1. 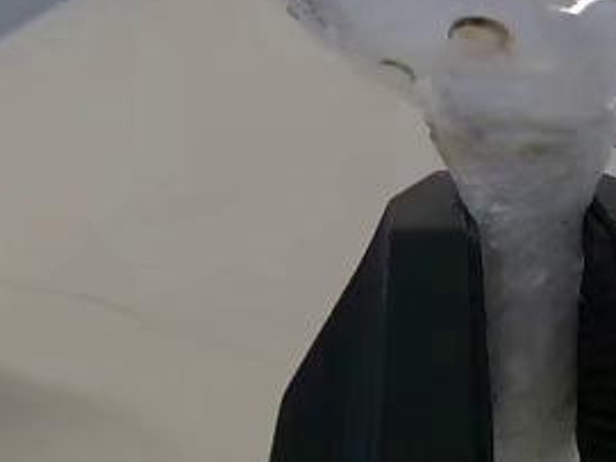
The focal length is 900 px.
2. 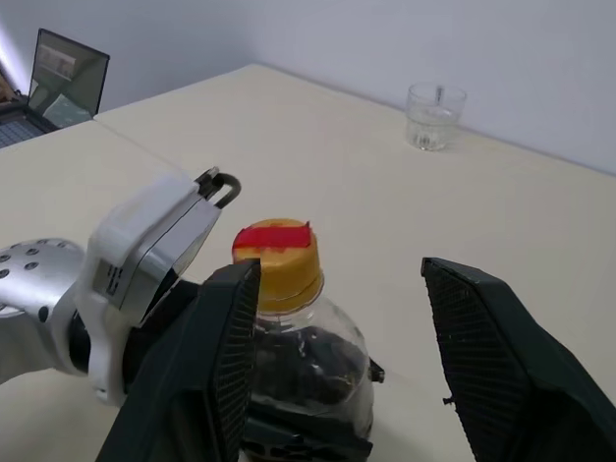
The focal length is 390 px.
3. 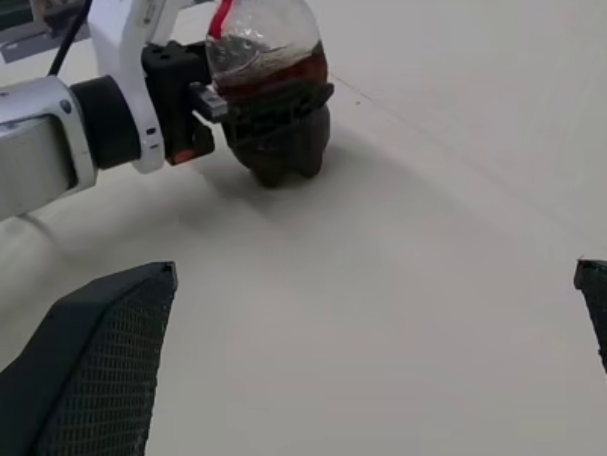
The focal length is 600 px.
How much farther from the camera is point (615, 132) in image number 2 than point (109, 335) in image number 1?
18cm
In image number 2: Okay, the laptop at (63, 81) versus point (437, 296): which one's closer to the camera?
point (437, 296)
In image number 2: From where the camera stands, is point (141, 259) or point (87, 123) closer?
point (141, 259)
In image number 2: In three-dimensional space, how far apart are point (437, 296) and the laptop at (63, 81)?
~104cm
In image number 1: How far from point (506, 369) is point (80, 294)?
~32cm
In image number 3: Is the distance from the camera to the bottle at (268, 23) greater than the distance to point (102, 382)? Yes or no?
yes
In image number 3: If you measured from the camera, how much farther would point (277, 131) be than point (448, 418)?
~10cm
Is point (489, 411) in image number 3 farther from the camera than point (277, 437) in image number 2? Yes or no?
yes
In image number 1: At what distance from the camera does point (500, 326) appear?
~8cm
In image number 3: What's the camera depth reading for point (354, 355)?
~28cm
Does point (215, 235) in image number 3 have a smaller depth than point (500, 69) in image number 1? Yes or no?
no
